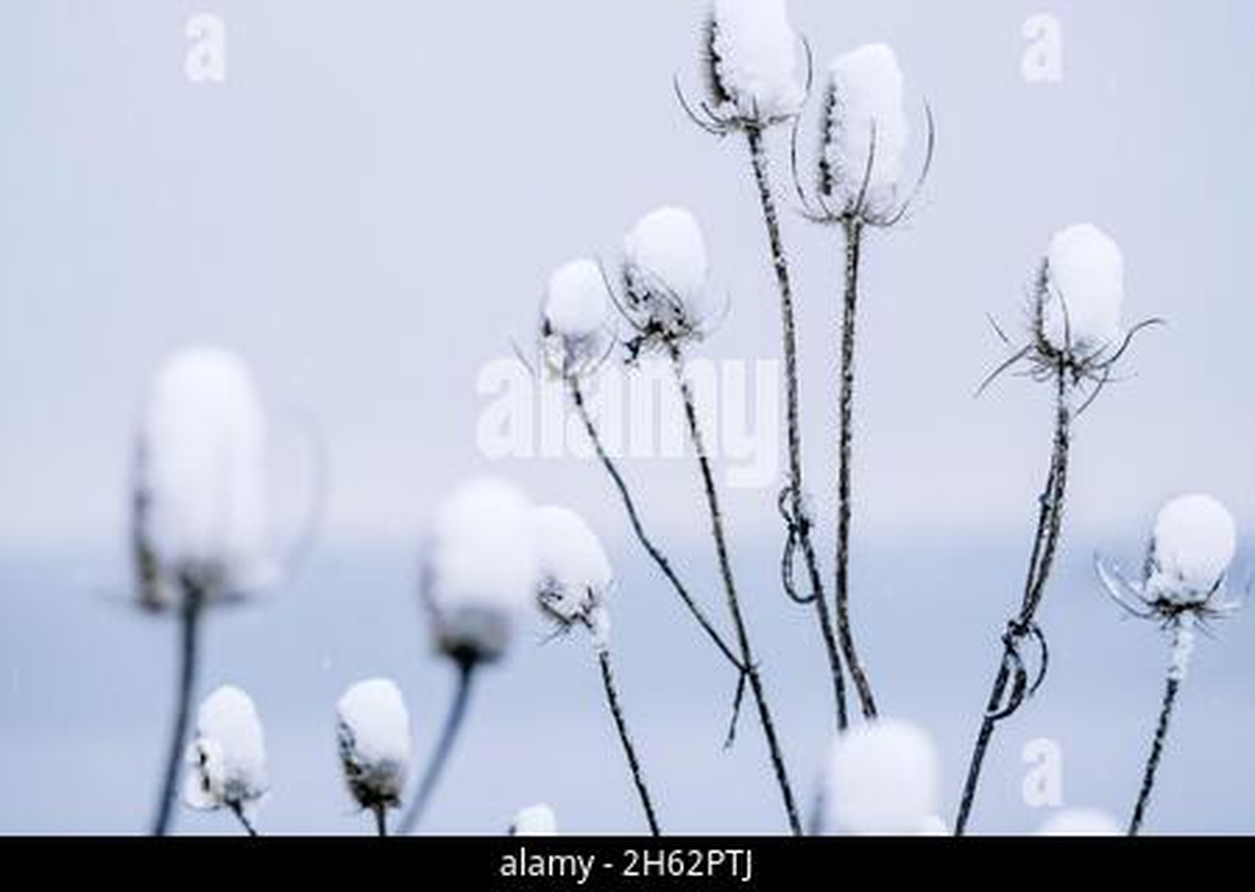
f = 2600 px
1. What's the range from the camera to the thin dried stem located at (x=796, y=419)? Say it as you would aloud.
One hundred nineteen centimetres
2. Which has the larger depth value, pixel (x=587, y=363) or the snow cap on seed head located at (x=202, y=483)?
Pixel (x=587, y=363)
3. The snow cap on seed head located at (x=202, y=483) is how far from the frosted plant located at (x=854, y=207)? Say it as you would aloud.
Fifty-nine centimetres
4. i need the depth for the dried teasel plant located at (x=1077, y=380)
Say it as you would aloud.
One hundred thirty centimetres
5. How far off is the frosted plant located at (x=854, y=207) from whoever took this picture? Say it as you would aloud.
One hundred twenty-eight centimetres
6. I'd like the distance from the camera to pixel (x=656, y=319). Say it as you would aloud.
One hundred thirty-three centimetres
7. please estimate depth for pixel (x=455, y=634)
Say it as you would aloud.
Eighty centimetres
